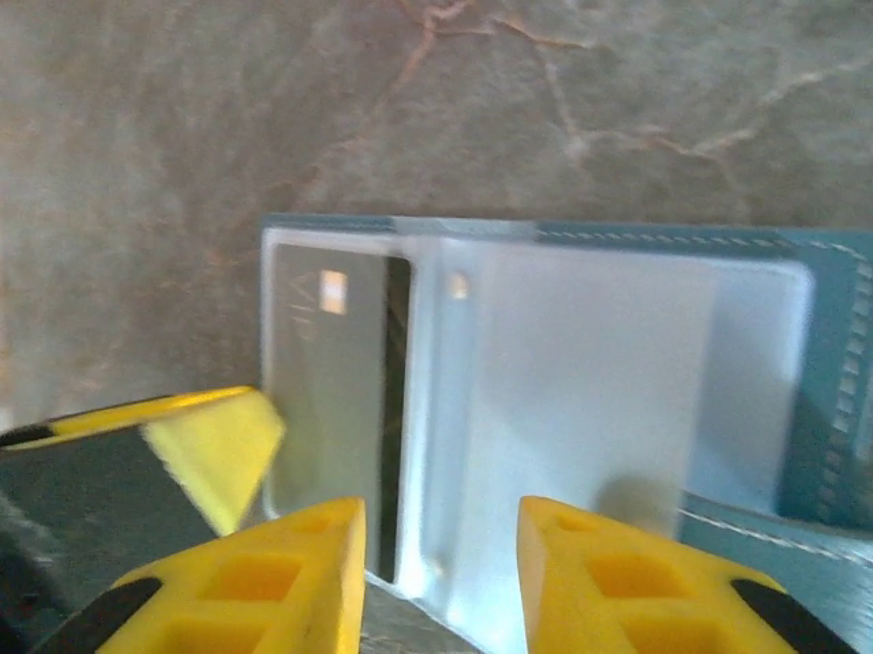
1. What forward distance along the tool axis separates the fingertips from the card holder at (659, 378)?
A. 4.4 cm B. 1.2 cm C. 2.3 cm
B.
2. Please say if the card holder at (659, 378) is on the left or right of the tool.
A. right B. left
A.
